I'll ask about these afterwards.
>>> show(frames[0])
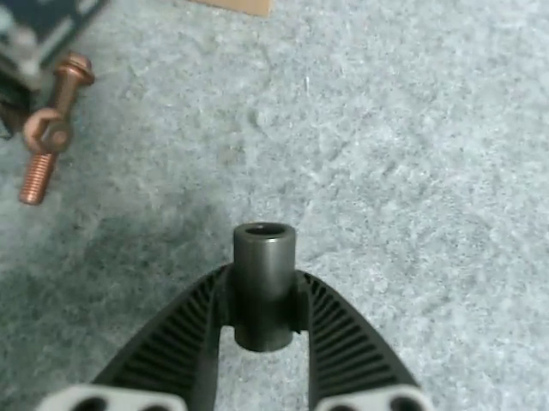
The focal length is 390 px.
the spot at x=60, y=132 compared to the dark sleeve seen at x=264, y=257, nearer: The dark sleeve seen at x=264, y=257.
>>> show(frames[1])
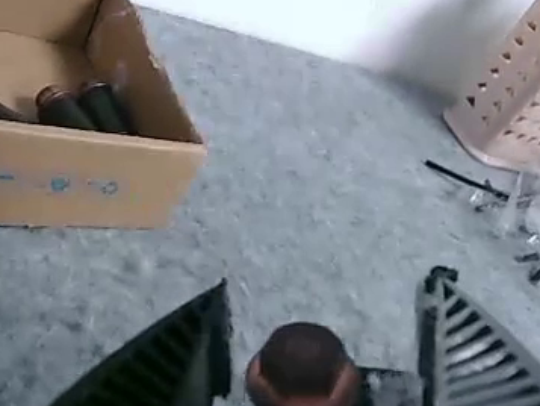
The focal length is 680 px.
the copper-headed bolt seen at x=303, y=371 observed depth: 12.2 centimeters.
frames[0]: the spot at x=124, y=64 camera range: 19.8 centimeters.
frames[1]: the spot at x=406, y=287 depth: 39.7 centimeters.
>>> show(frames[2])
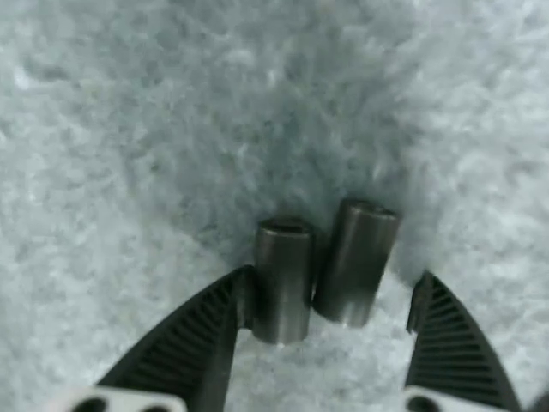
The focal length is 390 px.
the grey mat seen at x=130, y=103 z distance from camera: 11.4 centimeters.
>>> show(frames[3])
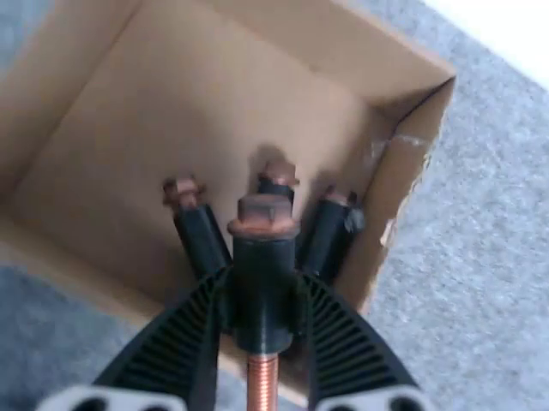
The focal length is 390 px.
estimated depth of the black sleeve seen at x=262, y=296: 11.2 centimeters.
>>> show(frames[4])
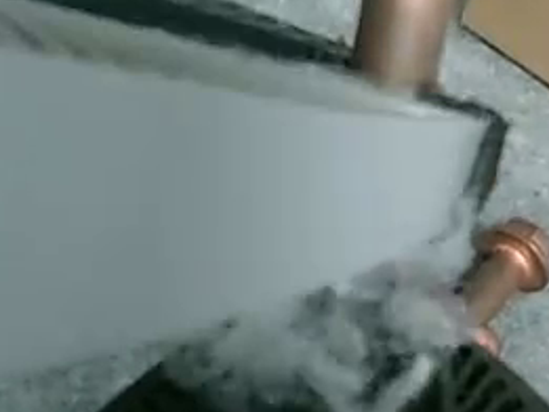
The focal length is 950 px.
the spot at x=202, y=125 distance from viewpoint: 6.3 centimeters.
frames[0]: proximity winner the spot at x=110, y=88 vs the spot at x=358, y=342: The spot at x=358, y=342.
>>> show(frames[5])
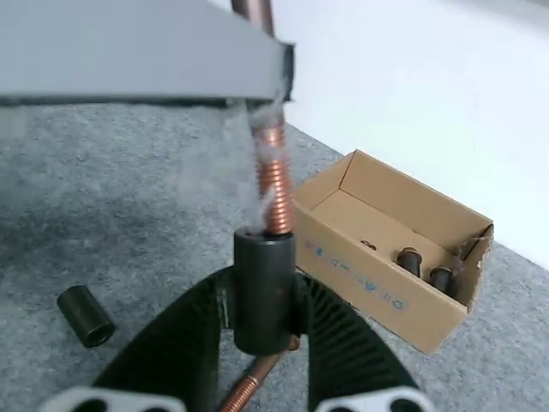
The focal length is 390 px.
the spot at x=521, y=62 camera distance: 36.9 centimeters.
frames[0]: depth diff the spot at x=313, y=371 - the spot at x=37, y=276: -7.1 centimeters.
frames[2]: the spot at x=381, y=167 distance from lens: 11.5 centimeters.
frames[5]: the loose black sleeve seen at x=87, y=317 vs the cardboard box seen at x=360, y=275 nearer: The loose black sleeve.
